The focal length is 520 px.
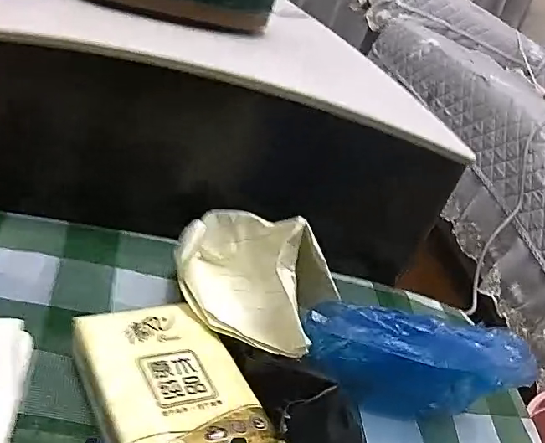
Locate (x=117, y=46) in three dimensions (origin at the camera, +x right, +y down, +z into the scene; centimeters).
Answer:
(-6.5, -8.1, 21.6)

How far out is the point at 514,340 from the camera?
0.211 metres

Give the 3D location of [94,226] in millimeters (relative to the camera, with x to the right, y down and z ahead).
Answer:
(-92, 1, 259)

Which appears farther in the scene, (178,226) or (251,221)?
(178,226)

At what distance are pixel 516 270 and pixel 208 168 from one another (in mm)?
773

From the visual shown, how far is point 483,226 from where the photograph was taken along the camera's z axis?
96.5 cm

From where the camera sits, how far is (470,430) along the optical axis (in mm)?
243

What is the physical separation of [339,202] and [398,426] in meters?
0.121

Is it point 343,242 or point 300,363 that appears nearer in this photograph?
point 300,363

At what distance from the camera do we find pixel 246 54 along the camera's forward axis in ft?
0.906

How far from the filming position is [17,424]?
0.503 ft

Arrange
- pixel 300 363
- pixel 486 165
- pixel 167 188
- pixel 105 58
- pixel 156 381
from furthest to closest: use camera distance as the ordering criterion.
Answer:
pixel 486 165, pixel 167 188, pixel 105 58, pixel 300 363, pixel 156 381

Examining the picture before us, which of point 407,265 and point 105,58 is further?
point 407,265

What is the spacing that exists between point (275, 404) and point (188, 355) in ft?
0.117

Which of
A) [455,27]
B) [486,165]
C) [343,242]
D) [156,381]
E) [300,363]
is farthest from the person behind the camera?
[455,27]

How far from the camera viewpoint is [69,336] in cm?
19.5

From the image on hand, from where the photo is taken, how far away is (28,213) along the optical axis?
0.811 ft

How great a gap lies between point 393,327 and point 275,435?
0.064 meters

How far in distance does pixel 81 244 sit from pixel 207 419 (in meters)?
0.123

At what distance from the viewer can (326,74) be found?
30.4cm

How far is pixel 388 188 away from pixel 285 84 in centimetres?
8.1

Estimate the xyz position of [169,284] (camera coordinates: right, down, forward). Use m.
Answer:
(-0.050, 0.030, 0.244)

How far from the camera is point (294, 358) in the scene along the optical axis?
0.184 metres
